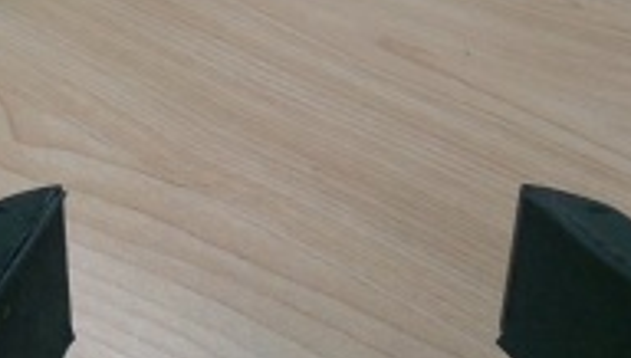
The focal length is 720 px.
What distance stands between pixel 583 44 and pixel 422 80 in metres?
0.059

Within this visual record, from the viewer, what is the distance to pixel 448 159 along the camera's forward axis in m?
0.217

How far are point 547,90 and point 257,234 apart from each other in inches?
4.24

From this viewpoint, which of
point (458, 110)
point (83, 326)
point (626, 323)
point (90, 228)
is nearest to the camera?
point (626, 323)

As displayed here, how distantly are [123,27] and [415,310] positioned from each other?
0.500 feet

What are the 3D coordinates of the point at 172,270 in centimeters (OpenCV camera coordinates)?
(-3.8, 2.5, 18.7)

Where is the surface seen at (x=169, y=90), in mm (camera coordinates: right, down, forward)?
(-49, -30, 236)

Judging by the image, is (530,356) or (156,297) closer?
(530,356)

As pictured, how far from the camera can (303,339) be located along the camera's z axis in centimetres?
17.5

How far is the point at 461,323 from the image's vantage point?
17.9 centimetres

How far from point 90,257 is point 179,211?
28mm

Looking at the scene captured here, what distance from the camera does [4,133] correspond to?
0.726 ft

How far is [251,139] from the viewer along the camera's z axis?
221mm

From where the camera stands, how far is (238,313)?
17.9 centimetres

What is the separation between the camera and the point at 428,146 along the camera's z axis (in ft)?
0.724

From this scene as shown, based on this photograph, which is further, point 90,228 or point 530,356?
point 90,228

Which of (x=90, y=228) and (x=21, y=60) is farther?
(x=21, y=60)

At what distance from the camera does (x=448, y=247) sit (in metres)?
0.195

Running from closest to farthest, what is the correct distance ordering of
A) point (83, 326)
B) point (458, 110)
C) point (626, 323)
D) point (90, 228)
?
point (626, 323) < point (83, 326) < point (90, 228) < point (458, 110)

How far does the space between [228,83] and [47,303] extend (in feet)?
0.522

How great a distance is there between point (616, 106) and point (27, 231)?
19.8cm

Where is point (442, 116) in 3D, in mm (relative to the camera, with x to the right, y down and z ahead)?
(38, -19, 229)

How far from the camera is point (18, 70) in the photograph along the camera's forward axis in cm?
24.3
